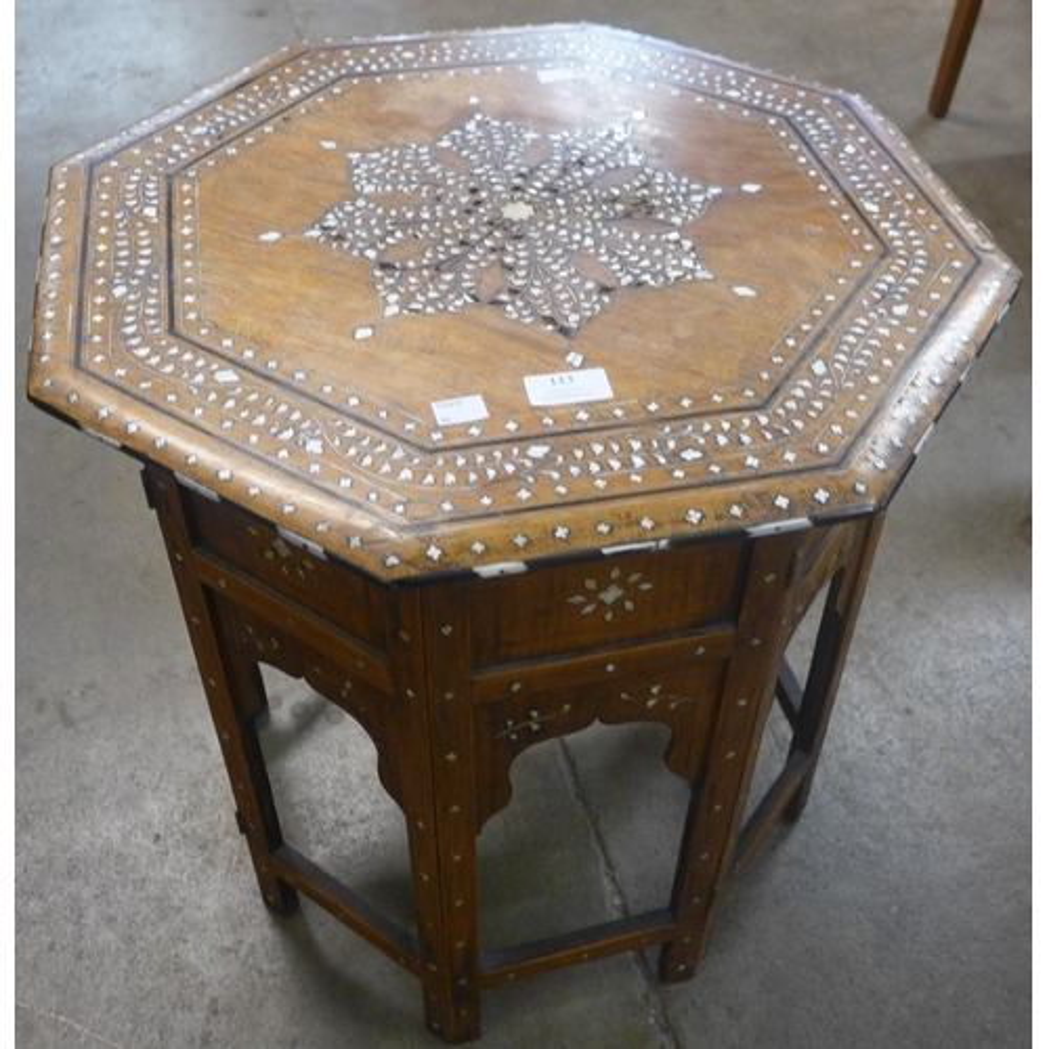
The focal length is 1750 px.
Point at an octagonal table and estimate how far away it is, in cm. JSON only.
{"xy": [517, 420], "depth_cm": 97.8}
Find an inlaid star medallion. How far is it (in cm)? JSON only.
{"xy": [517, 221], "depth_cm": 112.5}
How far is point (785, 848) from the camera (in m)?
1.42
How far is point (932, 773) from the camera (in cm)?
147.0
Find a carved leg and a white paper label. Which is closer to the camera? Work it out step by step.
Carved leg: pixel (225, 693), depth: about 115.6 cm
White paper label: pixel (569, 387), depth: about 99.9 cm
Depths: 99.9 < 115.6
Closer to the camera: white paper label
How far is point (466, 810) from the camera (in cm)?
108.4
